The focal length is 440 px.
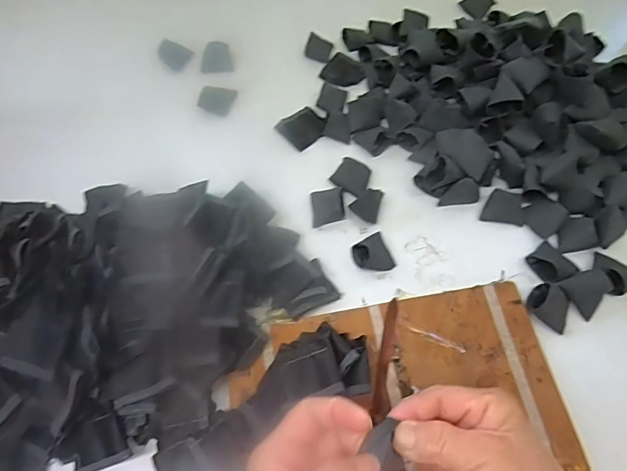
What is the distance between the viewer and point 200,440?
357 millimetres

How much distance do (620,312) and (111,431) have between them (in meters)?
0.452

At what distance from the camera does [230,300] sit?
0.378 meters

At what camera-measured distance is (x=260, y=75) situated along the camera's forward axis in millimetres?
573

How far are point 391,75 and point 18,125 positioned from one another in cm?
47.1

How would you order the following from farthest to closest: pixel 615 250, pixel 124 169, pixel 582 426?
1. pixel 124 169
2. pixel 615 250
3. pixel 582 426

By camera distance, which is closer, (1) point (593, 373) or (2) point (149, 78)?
(1) point (593, 373)

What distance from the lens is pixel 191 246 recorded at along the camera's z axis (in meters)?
0.394

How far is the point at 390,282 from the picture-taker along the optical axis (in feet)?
1.402

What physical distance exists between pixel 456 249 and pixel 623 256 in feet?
0.526

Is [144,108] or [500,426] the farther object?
[144,108]

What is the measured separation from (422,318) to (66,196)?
40.8 cm

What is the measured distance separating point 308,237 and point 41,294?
24.0cm

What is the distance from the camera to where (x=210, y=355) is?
36.5cm

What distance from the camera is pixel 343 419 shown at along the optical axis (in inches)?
9.39

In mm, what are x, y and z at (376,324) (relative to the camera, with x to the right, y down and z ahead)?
(56, 80, 393)

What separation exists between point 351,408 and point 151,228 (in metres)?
0.258

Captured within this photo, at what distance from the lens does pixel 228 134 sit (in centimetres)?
54.0

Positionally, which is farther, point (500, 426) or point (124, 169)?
point (124, 169)

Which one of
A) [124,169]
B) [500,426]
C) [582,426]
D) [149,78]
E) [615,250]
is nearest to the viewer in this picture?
[500,426]

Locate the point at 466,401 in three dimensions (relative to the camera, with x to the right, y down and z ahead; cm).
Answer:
(8.7, 9.4, 24.7)

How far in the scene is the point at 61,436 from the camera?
1.134ft

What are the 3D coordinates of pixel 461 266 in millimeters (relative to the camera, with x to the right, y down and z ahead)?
(146, 30, 430)
